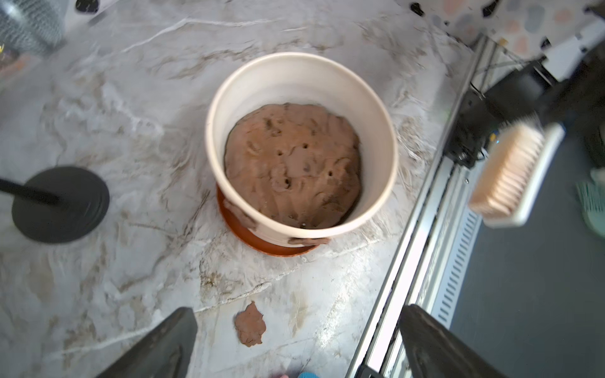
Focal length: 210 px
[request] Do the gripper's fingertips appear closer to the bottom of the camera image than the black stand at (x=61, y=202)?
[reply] yes
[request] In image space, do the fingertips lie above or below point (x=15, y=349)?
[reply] above
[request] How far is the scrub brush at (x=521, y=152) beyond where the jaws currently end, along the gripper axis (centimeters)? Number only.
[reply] 12.0
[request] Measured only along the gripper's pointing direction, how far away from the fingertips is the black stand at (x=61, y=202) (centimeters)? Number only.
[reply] 20.7
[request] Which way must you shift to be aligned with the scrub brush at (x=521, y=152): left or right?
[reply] right
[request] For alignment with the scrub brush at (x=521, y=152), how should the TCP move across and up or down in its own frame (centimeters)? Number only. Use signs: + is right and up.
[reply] 19.7, 3.6
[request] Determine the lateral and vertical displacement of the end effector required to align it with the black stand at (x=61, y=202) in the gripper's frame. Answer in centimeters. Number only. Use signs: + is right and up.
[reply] -34.0, -5.6
